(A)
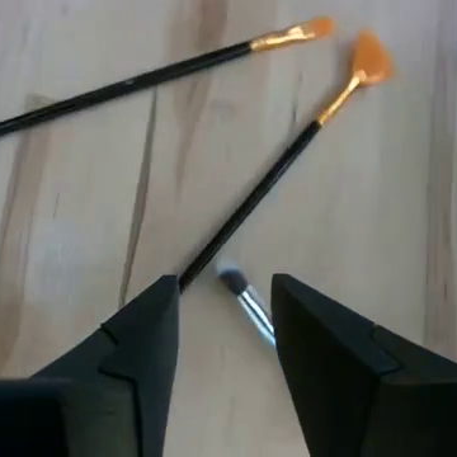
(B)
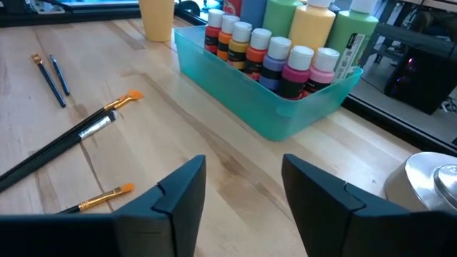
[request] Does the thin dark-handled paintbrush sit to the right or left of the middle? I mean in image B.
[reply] Left.
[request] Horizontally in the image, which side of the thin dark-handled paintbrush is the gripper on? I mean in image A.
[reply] Left.
